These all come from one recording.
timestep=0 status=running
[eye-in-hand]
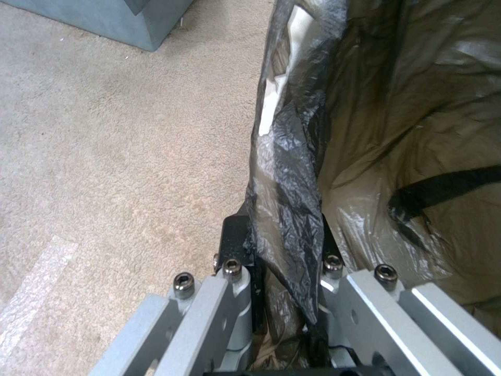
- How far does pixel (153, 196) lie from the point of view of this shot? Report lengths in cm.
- 38.0cm, roughly.
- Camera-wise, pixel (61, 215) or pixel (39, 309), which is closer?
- pixel (39, 309)
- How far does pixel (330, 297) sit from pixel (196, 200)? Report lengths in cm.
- Roughly 29.8cm in a straight line.
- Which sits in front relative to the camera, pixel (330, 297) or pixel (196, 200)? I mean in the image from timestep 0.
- Pixel (330, 297) is nearer the lens.
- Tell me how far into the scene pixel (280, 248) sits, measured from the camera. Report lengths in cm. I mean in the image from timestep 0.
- It's about 10.2cm away.
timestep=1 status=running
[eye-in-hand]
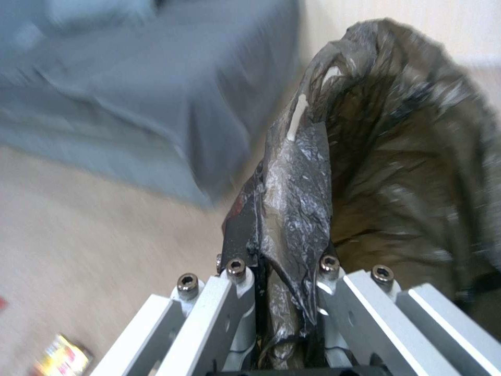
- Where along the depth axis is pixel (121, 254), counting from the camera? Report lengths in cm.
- That's 67.0cm.
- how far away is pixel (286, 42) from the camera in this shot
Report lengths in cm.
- I'd say 88.3cm.
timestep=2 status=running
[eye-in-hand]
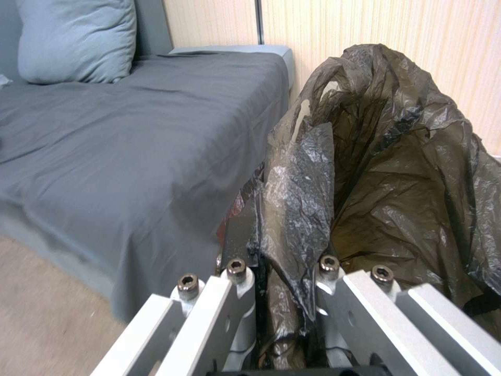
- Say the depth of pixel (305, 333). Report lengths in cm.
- Maybe 9.5cm.
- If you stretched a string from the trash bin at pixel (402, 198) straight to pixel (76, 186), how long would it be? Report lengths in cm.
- Approximately 46.5cm.
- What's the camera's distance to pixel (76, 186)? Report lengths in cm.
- It's about 42.4cm away.
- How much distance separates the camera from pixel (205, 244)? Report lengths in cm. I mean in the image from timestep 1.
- I'd estimate 64.2cm.
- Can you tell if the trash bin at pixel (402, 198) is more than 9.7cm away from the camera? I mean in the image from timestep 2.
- Yes.
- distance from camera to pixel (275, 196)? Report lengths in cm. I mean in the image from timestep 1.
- 12.2cm from the camera.
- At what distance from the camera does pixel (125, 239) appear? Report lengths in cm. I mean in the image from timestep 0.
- The camera is 35.1cm from pixel (125, 239).
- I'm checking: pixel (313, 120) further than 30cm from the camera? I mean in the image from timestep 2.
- No.
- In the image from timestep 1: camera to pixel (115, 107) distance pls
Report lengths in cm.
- It's about 57.0cm away.
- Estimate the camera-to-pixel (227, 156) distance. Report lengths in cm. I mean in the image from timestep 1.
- The camera is 59.8cm from pixel (227, 156).
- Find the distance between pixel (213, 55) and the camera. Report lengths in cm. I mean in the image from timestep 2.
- That's 90.5cm.
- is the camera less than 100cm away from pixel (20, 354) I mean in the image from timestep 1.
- Yes.
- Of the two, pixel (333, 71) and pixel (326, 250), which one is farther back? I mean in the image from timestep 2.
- The farther one is pixel (333, 71).
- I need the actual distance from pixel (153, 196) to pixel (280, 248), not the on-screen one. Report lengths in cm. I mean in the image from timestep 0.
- Approximately 31.7cm.
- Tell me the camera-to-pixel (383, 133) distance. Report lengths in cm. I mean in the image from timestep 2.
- The camera is 16.6cm from pixel (383, 133).
